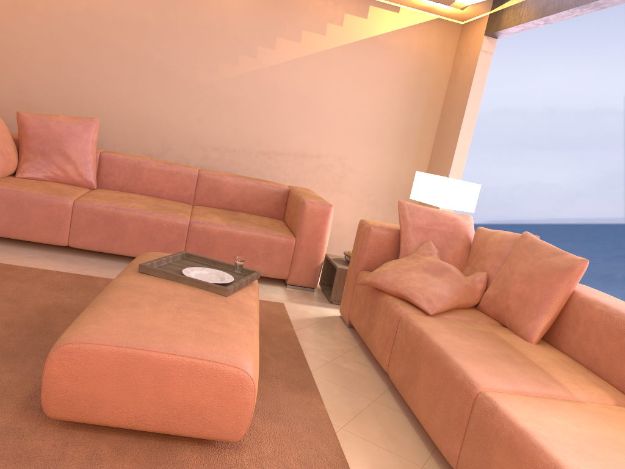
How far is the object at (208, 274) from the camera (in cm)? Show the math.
Edge pixels: (182, 270), (234, 279)
Real size ≈ 24.6 cm
Size in the image = √((234 − 182)² + (279 − 270)²) = 53 px
Focal length ≈ 540 px
Distance from the camera = focal length × real size ÷ size in the image = 540 × 24.6 ÷ 53 = 250.6 cm
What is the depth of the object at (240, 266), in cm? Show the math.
Edge pixels: (238, 255), (238, 274)
Real size ≈ 9.4 cm
Size in the image = 274 − 255 = 19 px
Distance from the camera = focal length × real size ÷ size in the image = 540 × 9.4 ÷ 19 = 267.2 cm
